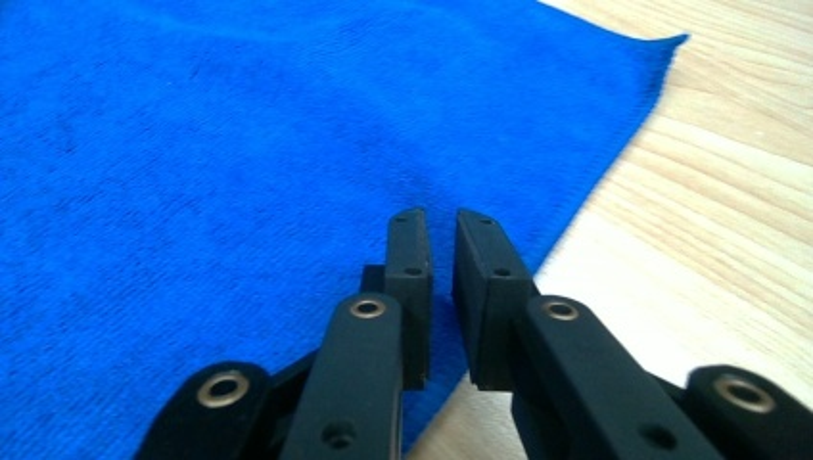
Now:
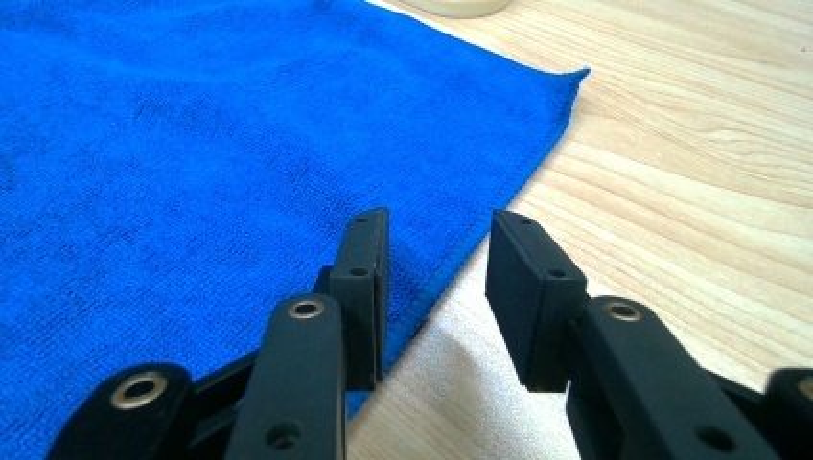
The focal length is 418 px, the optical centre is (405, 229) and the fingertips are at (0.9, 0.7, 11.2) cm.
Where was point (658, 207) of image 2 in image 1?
[761, 193]
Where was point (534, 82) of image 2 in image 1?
[619, 49]
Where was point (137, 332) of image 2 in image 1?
[209, 307]
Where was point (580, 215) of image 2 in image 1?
[673, 199]
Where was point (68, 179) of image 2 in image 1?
[126, 142]
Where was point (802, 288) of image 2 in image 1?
out of view
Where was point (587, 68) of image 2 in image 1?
[684, 33]
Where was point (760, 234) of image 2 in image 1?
out of view
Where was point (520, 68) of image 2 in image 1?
[602, 32]
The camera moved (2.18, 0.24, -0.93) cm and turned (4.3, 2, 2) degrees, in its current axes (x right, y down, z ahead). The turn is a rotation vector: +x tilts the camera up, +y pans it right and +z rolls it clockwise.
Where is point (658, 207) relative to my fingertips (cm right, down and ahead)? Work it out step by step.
Same point in image 1: (761, 193)
Lens distortion: small
With the camera's turn undone = (761, 193) rotated by (-4.3, -2, -2) degrees = (734, 213)
Shift in x = 734 − 658 = 76 px
Pixels from centre = 734 − 405 = 329 px
Depth = (focal length × move right − pixels from centre × move ahead) ÷ shift = (418 × 2.18 − 329 × (-0.93)) ÷ 76 = (911.24 − (-305.97)) ÷ 76 = 1217.21 ÷ 76 = 16.0 cm
Right of the camera = (x − centre x) × depth ÷ focal length = (658 − 405) × 16.0 ÷ 418 = 9.7 cm
Down from the camera = (y − centre y) × depth ÷ focal length = (207 − 229) × 16.0 ÷ 418 = -0.8 cm
Offset = (right, down, depth) − fingertips = (9.7, -0.8, 16.0) − (0.9, 0.7, 11.2) = (8.8, -1.5, 4.8) cm
Would the fingertips close on that exact spot? no
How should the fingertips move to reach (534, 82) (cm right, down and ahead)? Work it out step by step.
Same point in image 1: (619, 49)
Lens distortion: small
With the camera's turn undone = (619, 49) rotated by (-4.3, -2, -2) degrees = (590, 81)
Shift in x = 590 − 534 = 56 px
Pixels from centre = 590 − 405 = 185 px
Depth = (focal length × move right − pixels from centre × move ahead) ÷ shift = (418 × 2.18 − 185 × (-0.93)) ÷ 56 = (911.24 − (-172.05)) ÷ 56 = 1083.29 ÷ 56 = 19.3 cm
Right of the camera = (x − centre x) × depth ÷ focal length = (534 − 405) × 19.3 ÷ 418 = 6.0 cm
Down from the camera = (y − centre y) × depth ÷ focal length = (82 − 229) × 19.3 ÷ 418 = -6.8 cm
Offset = (right, down, depth) − fingertips = (6.0, -6.8, 19.3) − (0.9, 0.7, 11.2) = (5.1, -7.5, 8.1) cm
Would the fingertips close on that exact spot? no
